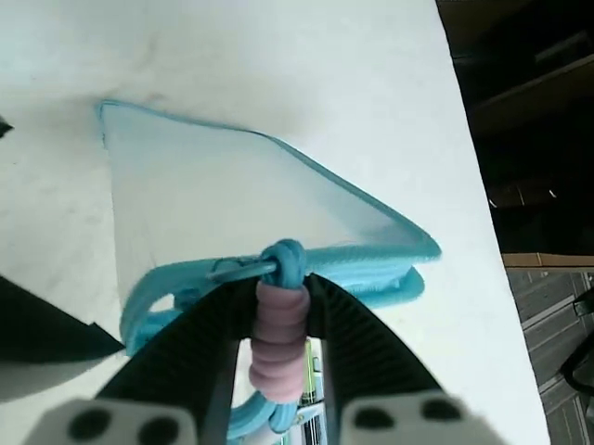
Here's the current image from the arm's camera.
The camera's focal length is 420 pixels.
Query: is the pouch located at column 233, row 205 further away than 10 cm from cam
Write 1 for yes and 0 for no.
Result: 1
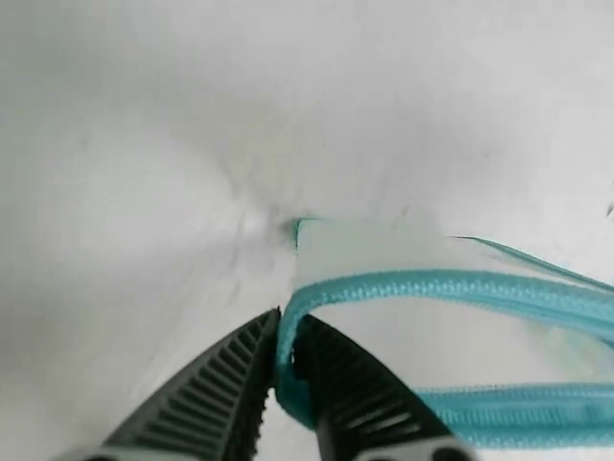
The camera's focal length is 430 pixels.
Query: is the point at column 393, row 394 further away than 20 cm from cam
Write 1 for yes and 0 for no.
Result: 0
